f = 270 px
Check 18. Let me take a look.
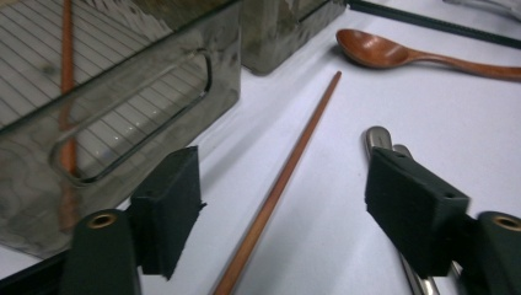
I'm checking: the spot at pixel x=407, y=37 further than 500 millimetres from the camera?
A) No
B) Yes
A) No
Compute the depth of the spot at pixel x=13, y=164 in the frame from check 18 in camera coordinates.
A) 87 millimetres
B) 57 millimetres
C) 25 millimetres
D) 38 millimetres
A) 87 millimetres
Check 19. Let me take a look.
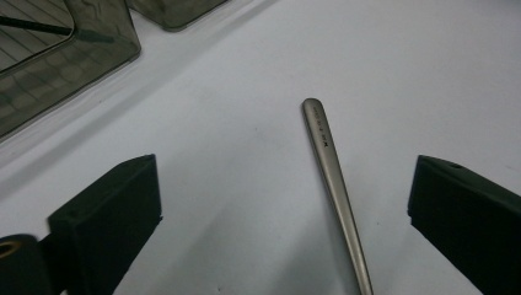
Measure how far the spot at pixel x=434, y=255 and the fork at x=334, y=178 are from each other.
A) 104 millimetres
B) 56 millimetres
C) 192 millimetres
B) 56 millimetres
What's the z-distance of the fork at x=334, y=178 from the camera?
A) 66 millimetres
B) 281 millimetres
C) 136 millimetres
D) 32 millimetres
C) 136 millimetres
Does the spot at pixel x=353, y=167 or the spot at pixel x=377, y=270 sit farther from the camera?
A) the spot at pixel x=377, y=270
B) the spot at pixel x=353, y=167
B) the spot at pixel x=353, y=167
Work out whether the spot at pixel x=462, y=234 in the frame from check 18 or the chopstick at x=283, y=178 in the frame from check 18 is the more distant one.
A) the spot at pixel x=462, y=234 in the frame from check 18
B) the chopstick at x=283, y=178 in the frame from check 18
B) the chopstick at x=283, y=178 in the frame from check 18
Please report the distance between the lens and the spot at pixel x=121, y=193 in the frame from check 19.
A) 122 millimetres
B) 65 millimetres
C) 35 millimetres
B) 65 millimetres
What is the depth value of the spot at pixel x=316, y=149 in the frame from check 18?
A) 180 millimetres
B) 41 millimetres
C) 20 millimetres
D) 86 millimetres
A) 180 millimetres
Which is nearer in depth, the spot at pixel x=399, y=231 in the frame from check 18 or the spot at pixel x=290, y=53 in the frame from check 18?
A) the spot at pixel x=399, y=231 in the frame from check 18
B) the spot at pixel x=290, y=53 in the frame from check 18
A) the spot at pixel x=399, y=231 in the frame from check 18
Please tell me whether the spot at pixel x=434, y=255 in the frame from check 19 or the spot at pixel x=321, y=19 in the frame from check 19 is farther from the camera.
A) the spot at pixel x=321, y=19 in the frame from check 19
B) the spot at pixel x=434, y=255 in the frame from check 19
A) the spot at pixel x=321, y=19 in the frame from check 19
